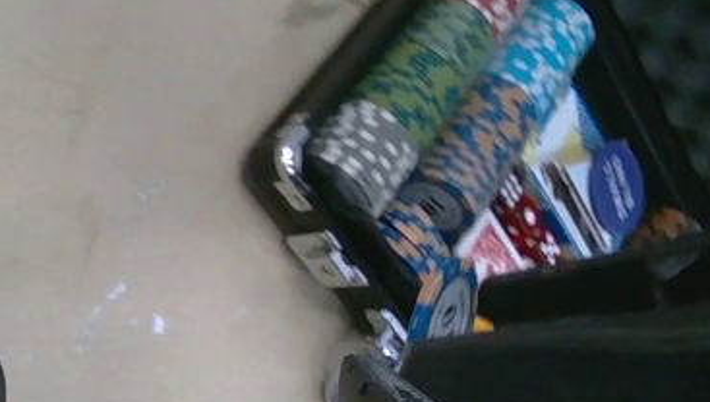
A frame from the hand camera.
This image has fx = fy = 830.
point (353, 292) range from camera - 34.1 centimetres
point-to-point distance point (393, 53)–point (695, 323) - 20.7 centimetres
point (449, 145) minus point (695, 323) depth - 19.4 centimetres
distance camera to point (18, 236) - 26.6 centimetres
